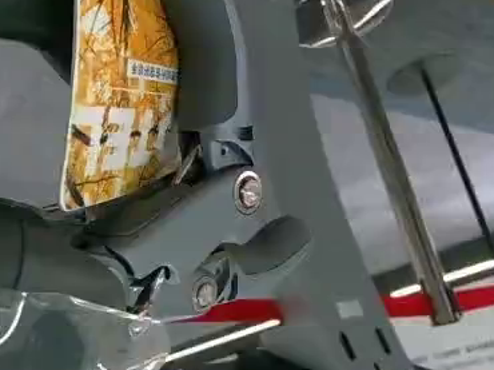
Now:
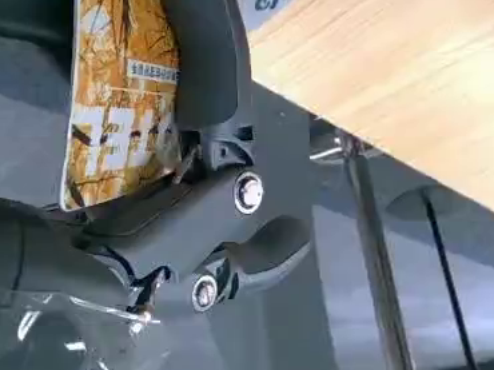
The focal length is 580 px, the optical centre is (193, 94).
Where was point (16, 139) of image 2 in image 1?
[9, 70]
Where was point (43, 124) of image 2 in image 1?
[32, 51]
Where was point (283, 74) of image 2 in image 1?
out of view
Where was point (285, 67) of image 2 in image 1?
out of view
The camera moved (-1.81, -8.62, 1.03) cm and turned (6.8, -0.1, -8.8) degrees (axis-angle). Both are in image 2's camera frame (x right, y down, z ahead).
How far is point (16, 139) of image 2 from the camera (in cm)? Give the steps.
In image 1: (9, 70)
Lens distortion: small
Without the rotation = (9, 70) rotated by (-6.8, 0.1, 8.8) degrees = (11, 111)
Shift in y = 111 - 139 = -28 px
Pixels from centre = 111 - 94 = 17 px
Depth = (focal length · move down - pixels from centre · move ahead) / shift = (580 · (-8.62) - 17 · 1.03) / (-28) = (-4999.6 - 17.51) / (-28) = -5017.11 / (-28) = 179.2 cm
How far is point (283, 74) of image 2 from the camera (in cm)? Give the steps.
In image 1: out of view, so can't triangulate
Depth by eye ≈ 26.9 cm
